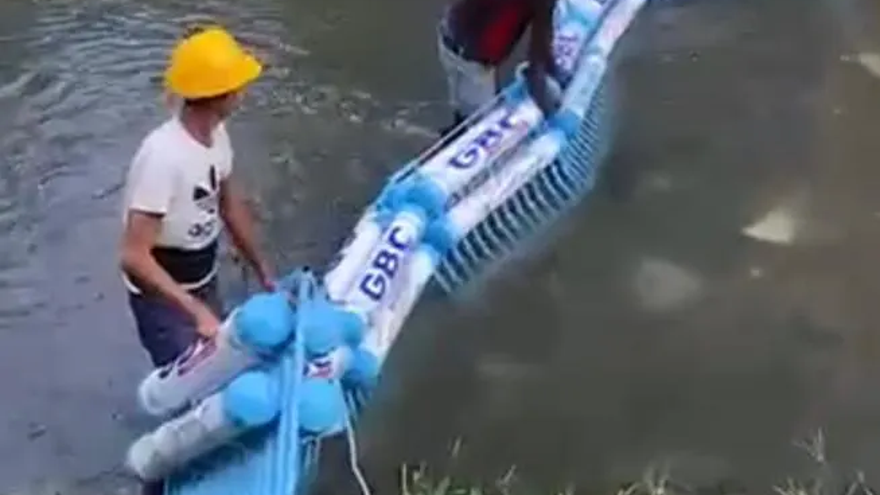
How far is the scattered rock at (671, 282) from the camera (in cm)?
670.7
